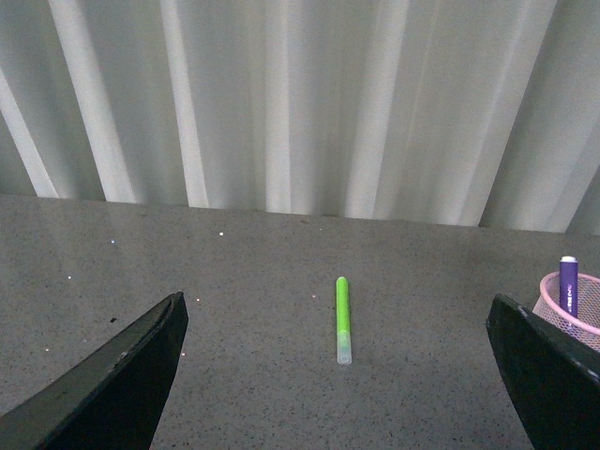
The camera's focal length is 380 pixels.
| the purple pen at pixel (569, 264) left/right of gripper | right |
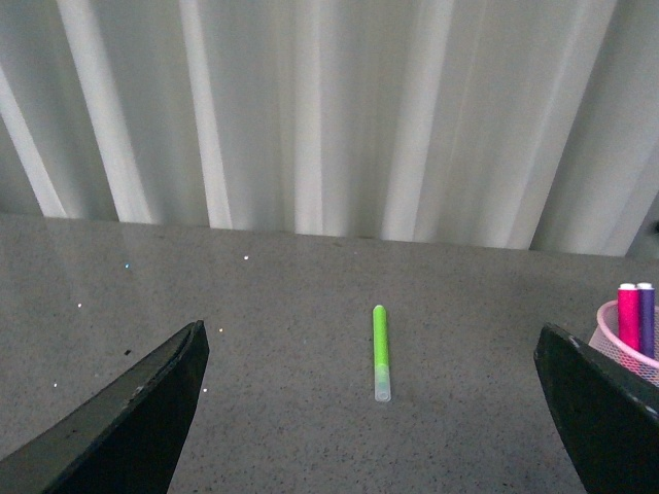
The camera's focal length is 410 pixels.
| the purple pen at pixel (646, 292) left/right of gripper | right |
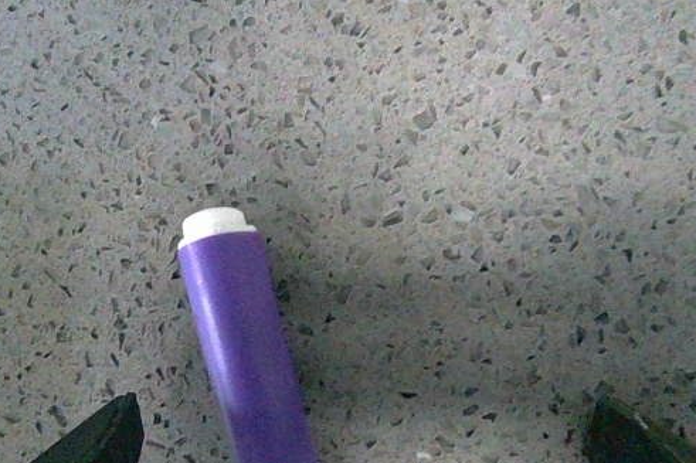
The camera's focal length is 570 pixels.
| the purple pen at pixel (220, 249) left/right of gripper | left |
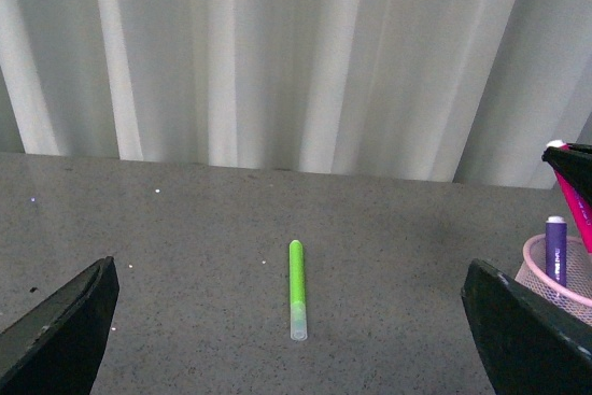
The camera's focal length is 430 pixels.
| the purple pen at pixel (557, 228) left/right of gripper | right |
